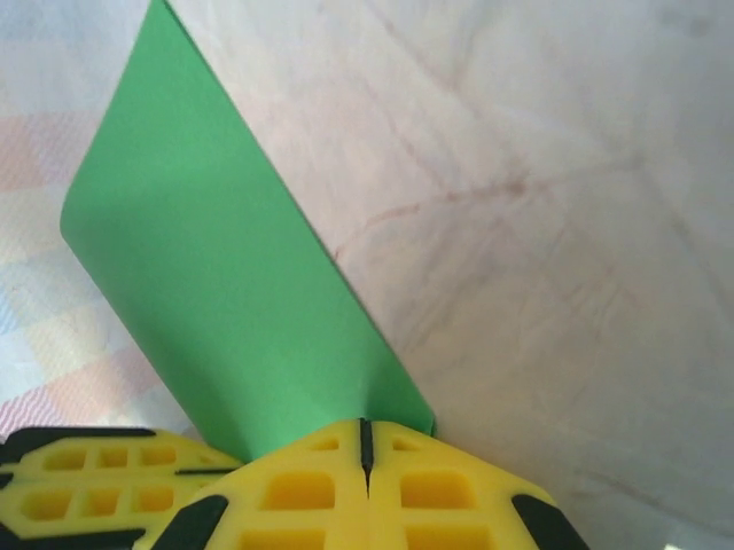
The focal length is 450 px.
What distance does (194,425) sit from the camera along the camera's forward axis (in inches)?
6.18

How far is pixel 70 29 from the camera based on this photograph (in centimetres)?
11.5

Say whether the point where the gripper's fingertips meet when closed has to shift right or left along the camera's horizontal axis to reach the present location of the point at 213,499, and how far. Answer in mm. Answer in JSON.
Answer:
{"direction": "left", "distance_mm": 22}

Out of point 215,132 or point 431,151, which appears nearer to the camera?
point 431,151

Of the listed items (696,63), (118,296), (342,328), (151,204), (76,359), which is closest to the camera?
(696,63)

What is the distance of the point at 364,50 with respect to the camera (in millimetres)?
66

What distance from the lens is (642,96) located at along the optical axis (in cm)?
4.8

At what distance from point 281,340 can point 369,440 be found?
1.39 inches

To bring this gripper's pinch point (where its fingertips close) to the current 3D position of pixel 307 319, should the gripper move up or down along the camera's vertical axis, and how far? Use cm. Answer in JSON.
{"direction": "up", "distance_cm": 2.6}

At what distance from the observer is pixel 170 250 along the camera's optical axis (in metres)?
0.12

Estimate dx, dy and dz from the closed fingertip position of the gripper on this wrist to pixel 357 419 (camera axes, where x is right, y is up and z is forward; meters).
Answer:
(-0.002, 0.007, -0.004)

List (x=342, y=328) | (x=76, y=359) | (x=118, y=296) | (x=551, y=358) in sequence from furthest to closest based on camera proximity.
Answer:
(x=76, y=359) > (x=118, y=296) > (x=342, y=328) > (x=551, y=358)

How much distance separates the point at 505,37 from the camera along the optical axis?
5.4 centimetres

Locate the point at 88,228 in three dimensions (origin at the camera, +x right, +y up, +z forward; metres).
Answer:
(-0.093, 0.016, 0.153)

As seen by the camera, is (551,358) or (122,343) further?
(122,343)

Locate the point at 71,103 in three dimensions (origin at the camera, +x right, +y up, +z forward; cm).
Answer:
(-8.4, 5.0, 12.9)

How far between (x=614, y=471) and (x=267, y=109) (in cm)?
8.2

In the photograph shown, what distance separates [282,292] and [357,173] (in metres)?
0.04

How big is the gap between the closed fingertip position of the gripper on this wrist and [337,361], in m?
0.02

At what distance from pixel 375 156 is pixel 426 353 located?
35mm

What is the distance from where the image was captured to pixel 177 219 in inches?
4.55

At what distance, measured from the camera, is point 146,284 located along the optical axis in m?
0.14

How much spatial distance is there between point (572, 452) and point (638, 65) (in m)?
0.05

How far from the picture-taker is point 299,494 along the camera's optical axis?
72 millimetres

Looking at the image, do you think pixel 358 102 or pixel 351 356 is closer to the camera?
pixel 358 102

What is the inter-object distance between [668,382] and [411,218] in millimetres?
41

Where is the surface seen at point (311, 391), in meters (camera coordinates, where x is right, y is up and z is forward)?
(-0.012, -0.027, 0.105)
